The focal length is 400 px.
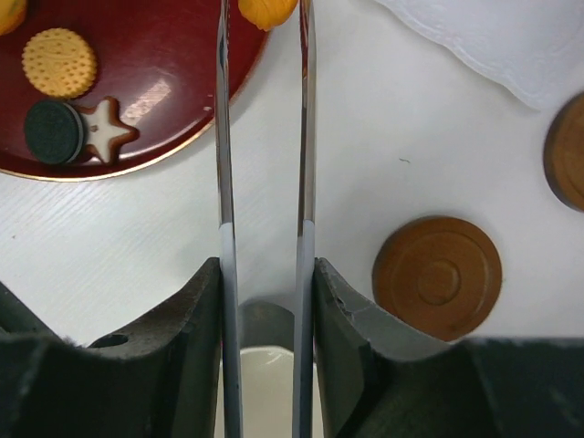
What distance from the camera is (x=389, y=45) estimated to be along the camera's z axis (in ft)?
1.017

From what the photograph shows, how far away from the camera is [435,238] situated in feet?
1.074

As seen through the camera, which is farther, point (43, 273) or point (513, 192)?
point (513, 192)

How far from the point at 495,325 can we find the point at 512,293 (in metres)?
0.032

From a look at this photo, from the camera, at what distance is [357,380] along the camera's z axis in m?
0.068

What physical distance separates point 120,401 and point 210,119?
0.852ft

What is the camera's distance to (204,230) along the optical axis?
312 millimetres

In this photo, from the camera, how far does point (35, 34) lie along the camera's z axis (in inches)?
10.70

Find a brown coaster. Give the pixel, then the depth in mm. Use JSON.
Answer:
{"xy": [437, 276], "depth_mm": 334}

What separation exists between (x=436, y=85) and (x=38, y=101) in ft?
0.975

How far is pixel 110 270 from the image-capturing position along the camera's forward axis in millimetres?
306

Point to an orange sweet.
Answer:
(269, 10)

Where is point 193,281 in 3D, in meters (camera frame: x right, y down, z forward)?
(-0.029, 0.018, 0.115)

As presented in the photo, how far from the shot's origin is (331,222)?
0.324m

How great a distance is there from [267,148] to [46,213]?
0.583 feet

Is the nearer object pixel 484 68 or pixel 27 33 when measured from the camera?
pixel 27 33

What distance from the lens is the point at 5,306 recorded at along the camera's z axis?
1.005 ft

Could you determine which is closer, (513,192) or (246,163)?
(246,163)

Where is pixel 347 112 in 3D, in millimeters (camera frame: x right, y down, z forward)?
(43, -84, 313)
